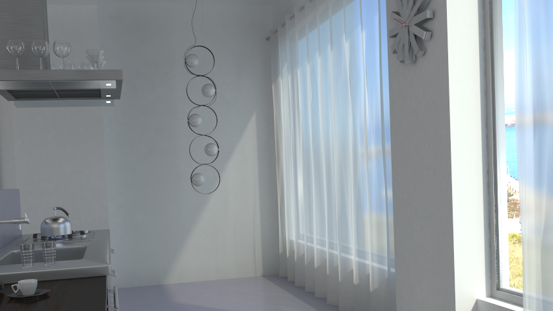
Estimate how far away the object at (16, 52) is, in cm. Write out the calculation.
Opposite edges: (7, 43), (19, 68)
True size ≈ 19.3 cm
Apparent size = √((19 - 7)² + (68 - 43)²) = 28 px
Focal length ≈ 570 px
Distance = focal length · true size / apparent size = 570 · 19.3 / 28 = 392.9 cm
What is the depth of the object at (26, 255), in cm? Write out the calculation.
Opposite edges: (26, 242), (28, 267)
True size ≈ 12.5 cm
Apparent size = √((28 - 26)² + (267 - 242)²) = 25 px
Distance = focal length · true size / apparent size = 570 · 12.5 / 25 = 285.0 cm
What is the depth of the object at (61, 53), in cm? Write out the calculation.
Opposite edges: (63, 41), (62, 69)
True size ≈ 19.7 cm
Apparent size = √((63 - 62)² + (69 - 41)²) = 28 px
Distance = focal length · true size / apparent size = 570 · 19.7 / 28 = 401.0 cm
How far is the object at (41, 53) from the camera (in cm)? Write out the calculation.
Opposite edges: (41, 40), (41, 69)
True size ≈ 20.4 cm
Apparent size = 69 - 40 = 29 px
Distance = focal length · true size / apparent size = 570 · 20.4 / 29 = 401.0 cm
